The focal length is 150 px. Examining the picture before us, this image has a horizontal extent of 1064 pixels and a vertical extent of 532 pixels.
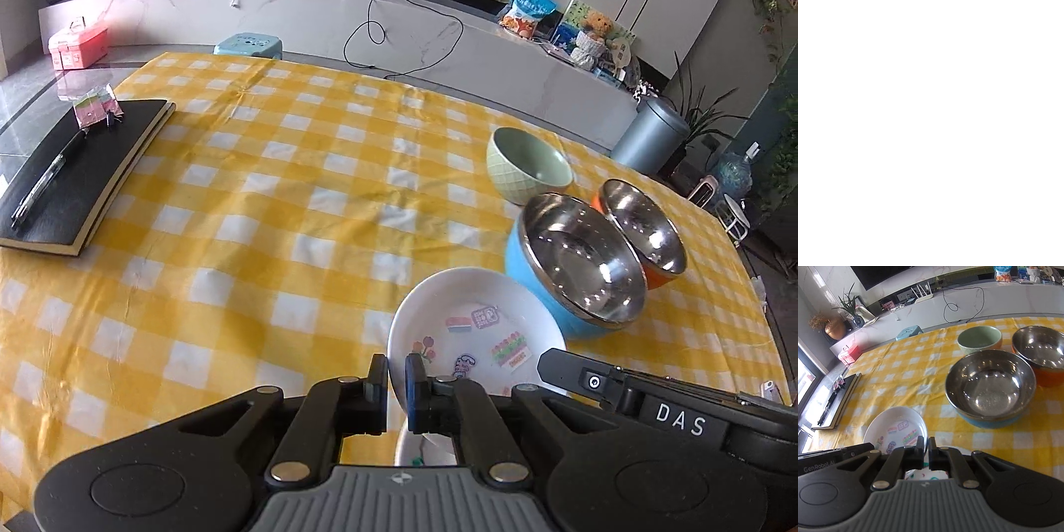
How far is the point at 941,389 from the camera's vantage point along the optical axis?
306 mm

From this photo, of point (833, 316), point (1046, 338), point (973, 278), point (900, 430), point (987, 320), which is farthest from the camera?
point (833, 316)

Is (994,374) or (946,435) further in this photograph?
(946,435)

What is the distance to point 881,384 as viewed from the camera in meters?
0.397

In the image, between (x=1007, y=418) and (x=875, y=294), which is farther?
(x=875, y=294)

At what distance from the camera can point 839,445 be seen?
316 millimetres

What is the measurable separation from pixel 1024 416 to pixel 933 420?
15.3 cm

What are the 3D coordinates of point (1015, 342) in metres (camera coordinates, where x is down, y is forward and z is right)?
(-0.097, 0.218, 0.143)

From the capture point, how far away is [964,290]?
1.089 m

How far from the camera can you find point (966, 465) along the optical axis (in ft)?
0.235

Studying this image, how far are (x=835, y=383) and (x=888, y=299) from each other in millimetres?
1538

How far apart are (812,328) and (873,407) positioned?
2240mm

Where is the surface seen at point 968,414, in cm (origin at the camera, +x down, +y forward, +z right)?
(1.7, 16.7, 4.2)

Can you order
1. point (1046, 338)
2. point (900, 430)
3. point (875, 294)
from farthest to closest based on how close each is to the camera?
point (875, 294) > point (1046, 338) > point (900, 430)

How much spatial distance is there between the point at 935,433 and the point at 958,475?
7.35 inches

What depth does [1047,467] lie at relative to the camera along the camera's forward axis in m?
0.145

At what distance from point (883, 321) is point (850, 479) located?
1.756m

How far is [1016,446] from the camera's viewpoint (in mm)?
184

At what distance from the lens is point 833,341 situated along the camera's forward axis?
6.013ft

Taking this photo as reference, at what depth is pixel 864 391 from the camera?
0.412 metres

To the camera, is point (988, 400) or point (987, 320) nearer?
point (988, 400)

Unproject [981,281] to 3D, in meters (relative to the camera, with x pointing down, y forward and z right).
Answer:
(-1.201, 1.151, 0.519)

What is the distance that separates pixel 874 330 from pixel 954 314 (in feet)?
3.058
